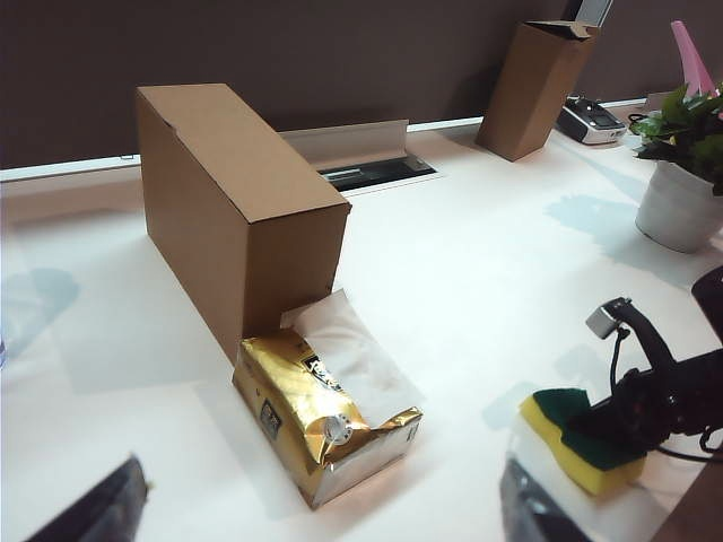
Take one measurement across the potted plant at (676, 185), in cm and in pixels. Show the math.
Physical span ~ 26.2 cm
Edge pixels: (676, 89), (676, 250)
Span in pixels = 250 - 89 = 161 px
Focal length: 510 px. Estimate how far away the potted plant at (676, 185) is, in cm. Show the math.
Distance = focal length * physical span / span in pixels = 510 * 26.2 / 161 = 83.0 cm
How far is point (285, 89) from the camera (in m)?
0.76
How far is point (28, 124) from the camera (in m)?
0.58
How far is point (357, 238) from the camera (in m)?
0.69
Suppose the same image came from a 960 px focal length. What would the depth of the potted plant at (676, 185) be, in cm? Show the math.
Distance = focal length * physical span / span in pixels = 960 * 26.2 / 161 = 156.2 cm
